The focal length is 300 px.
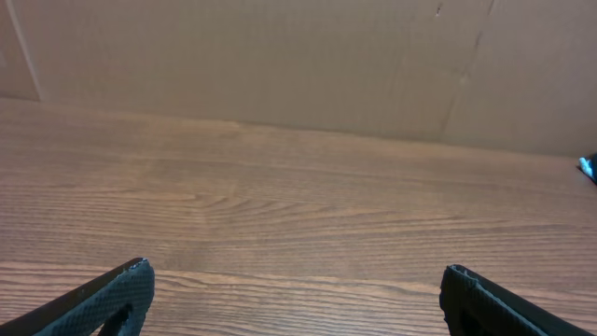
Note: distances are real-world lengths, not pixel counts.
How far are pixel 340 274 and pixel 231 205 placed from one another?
15.8 cm

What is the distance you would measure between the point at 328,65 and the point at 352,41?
2.31 inches

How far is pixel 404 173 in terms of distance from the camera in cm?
52.1

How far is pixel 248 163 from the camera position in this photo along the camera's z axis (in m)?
0.48

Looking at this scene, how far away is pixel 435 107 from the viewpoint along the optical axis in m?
0.63

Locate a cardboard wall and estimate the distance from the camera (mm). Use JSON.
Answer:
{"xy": [298, 64], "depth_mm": 563}

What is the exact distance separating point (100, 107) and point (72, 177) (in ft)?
0.82

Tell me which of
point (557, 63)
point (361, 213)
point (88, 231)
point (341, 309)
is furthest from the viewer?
point (557, 63)

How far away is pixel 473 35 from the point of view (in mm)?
559

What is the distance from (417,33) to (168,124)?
0.49 m

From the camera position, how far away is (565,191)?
541 mm

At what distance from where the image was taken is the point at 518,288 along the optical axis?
12.85 inches

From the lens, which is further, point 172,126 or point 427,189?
point 172,126

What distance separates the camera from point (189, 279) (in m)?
0.28

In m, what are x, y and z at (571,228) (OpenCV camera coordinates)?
(0.401, 0.087, 0.443)

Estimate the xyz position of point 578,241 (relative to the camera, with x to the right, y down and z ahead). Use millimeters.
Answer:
(388, 101, 418)

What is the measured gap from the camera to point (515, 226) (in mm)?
428
